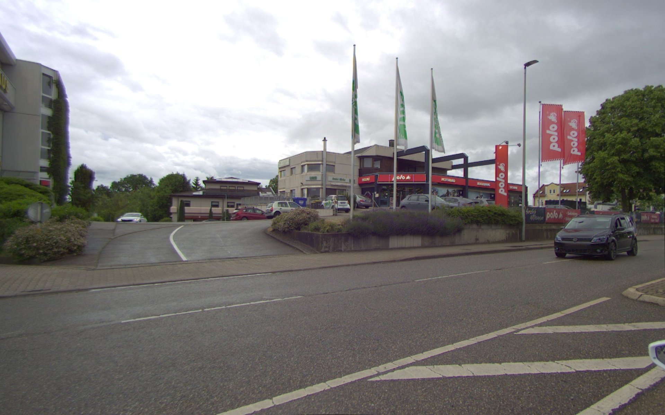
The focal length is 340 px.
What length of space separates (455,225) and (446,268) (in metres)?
8.12

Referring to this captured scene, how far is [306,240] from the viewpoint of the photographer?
1390cm

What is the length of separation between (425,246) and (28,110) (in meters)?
31.3

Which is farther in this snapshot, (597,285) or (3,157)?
(3,157)

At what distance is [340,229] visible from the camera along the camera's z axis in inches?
551

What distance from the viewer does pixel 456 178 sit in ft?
140

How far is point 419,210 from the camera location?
1701cm

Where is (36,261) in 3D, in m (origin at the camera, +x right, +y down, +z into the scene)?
(-8.81, 1.46, 10.08)

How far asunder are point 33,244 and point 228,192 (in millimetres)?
61737

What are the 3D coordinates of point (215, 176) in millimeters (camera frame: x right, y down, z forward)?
(-26518, -7033, 75438)

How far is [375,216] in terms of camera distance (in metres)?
14.6

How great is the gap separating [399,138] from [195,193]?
196 ft

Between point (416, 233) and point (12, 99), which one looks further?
point (12, 99)

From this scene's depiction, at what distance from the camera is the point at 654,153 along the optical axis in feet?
135

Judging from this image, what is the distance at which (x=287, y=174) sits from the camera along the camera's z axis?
45432mm

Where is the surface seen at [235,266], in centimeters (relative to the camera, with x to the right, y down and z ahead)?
(-285, 157, 977)

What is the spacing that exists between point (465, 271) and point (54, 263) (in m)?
11.1

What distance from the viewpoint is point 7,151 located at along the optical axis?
25.7 m

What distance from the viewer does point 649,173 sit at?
4174 cm

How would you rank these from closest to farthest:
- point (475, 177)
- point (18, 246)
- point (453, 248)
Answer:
point (18, 246) < point (453, 248) < point (475, 177)

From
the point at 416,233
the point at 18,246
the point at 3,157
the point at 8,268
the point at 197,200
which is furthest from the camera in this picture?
the point at 197,200

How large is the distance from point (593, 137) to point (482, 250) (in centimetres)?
4231
